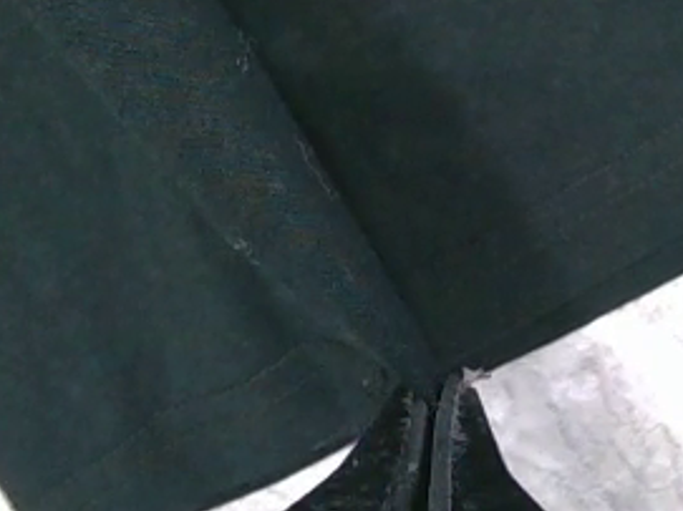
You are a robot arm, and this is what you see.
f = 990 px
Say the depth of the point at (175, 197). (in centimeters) 18.8 centimeters
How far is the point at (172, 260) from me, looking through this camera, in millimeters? 194 millimeters
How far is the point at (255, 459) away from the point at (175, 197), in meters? 0.056 meters
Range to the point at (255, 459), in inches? 8.0 inches
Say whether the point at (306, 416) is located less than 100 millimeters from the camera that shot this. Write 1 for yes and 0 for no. 0
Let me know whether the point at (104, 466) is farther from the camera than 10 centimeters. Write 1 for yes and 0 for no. 1
